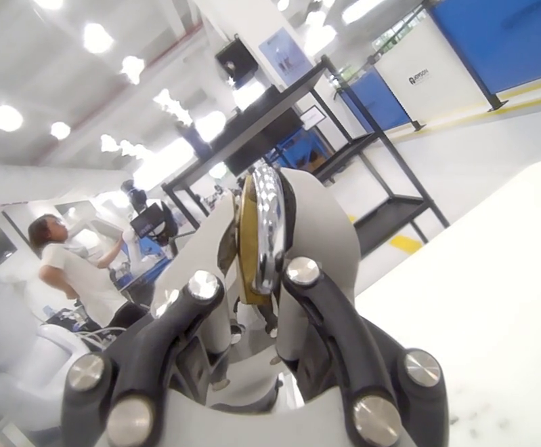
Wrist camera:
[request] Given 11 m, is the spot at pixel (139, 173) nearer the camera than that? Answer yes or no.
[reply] yes
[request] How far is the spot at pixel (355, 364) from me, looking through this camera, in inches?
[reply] 2.8 in
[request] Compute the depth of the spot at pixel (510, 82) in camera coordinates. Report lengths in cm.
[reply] 249.4 cm
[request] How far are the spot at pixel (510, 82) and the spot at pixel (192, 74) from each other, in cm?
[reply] 431.6 cm
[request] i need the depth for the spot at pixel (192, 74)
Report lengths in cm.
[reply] 509.0 cm
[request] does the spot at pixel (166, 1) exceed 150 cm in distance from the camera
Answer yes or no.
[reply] yes
